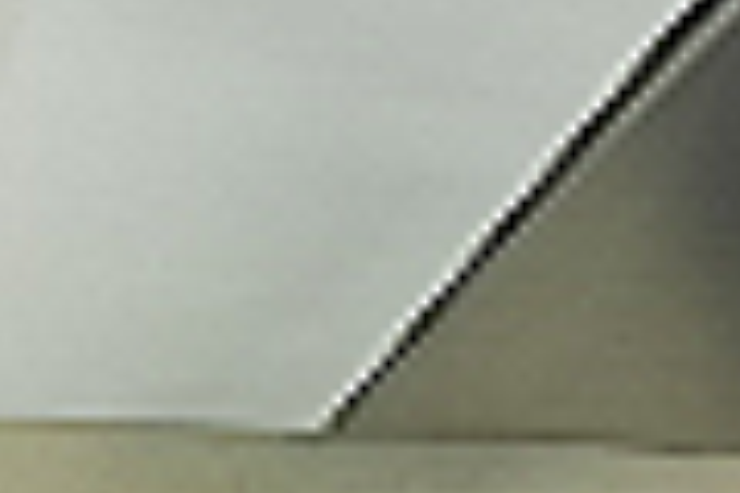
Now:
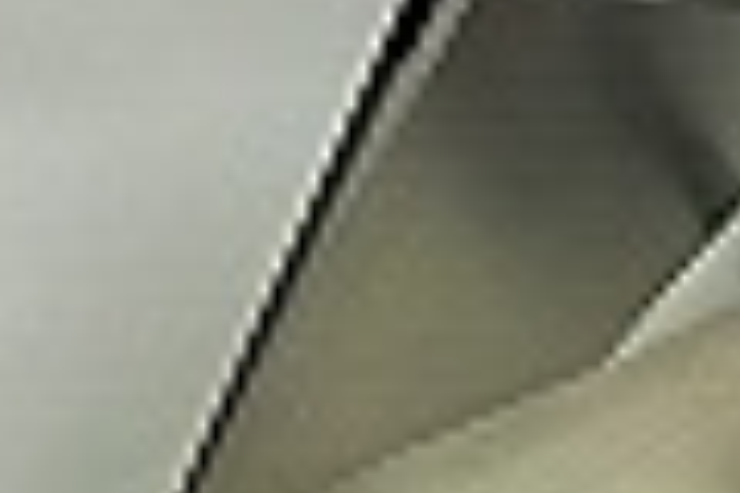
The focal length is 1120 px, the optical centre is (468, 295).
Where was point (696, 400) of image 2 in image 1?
out of view
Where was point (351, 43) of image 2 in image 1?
out of view
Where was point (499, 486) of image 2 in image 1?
out of view
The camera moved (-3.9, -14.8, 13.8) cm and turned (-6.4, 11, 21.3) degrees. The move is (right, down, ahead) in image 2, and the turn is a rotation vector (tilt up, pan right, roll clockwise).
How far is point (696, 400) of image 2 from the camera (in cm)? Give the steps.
Match in image 1: out of view, so can't triangulate
Depth ~ 155.0 cm
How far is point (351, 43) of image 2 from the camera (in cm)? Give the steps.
Match in image 1: out of view, so can't triangulate
Depth ~ 52.1 cm
